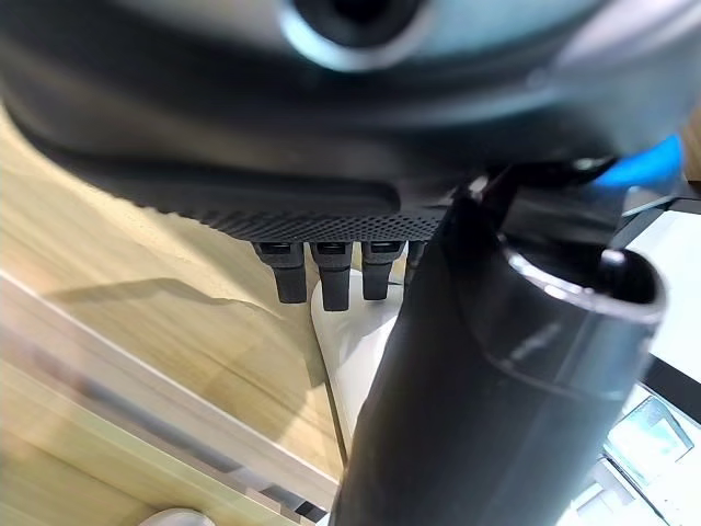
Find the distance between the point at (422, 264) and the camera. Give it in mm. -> 66 mm
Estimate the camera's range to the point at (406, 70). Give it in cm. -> 4.3 cm
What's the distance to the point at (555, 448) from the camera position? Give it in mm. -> 61 mm
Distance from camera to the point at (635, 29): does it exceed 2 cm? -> yes
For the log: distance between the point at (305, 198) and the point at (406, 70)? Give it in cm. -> 2.7 cm
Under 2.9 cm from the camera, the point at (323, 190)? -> no
